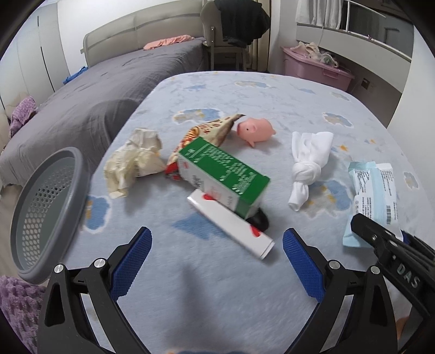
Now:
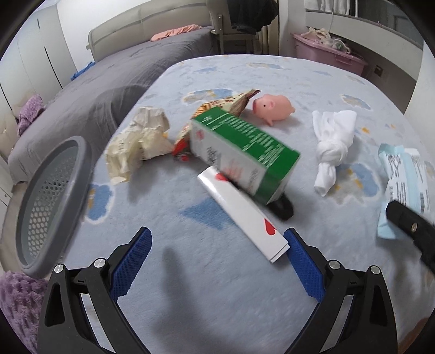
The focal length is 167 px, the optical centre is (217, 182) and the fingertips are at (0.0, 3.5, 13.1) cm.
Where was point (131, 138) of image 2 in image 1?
[128, 157]
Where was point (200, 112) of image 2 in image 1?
[190, 136]
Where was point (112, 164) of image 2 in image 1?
[110, 179]
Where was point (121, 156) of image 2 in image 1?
[119, 173]
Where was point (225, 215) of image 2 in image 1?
[210, 227]
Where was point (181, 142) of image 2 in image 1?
[172, 165]
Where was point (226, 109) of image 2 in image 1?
[212, 134]
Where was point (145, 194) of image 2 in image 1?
[141, 207]
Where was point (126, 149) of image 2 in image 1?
[123, 167]
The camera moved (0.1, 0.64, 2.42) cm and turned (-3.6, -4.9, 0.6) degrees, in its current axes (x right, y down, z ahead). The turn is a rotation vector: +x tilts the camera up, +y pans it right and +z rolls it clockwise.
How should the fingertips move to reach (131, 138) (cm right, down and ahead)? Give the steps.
In image 1: (128, 157)
Lens distortion: large, but it has little effect on this depth
Without the rotation = (128, 157) rotated by (3.6, 4.9, -0.6) degrees = (144, 148)
Disparity in x = 144 - 131 = 13 px
Pixels from centre = 144 - 217 = -73 px
Depth = (focal length * move right - pixels from centre * move ahead) / disparity = (167 * 0.1 - (-73) * 2.42) / 13 = (16.7 - (-176.66)) / 13 = 193.36 / 13 = 14.9 cm
Right of the camera ~ -8.7 cm
Down from the camera ~ -4.4 cm
Offset = (right, down, depth) - fingertips = (-8.7, -4.4, 14.9) - (0.0, 3.5, 13.1) = (-8.7, -7.9, 1.8) cm
Between the fingers? no
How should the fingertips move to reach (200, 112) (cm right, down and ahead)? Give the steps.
In image 1: (190, 136)
Lens distortion: too large to triangulate
Depth by eye ~ 15.7 cm
Right of the camera ~ -1.7 cm
Down from the camera ~ -7.0 cm
Offset = (right, down, depth) - fingertips = (-1.7, -7.0, 15.7) - (0.0, 3.5, 13.1) = (-1.7, -10.5, 2.6) cm
Between the fingers? no
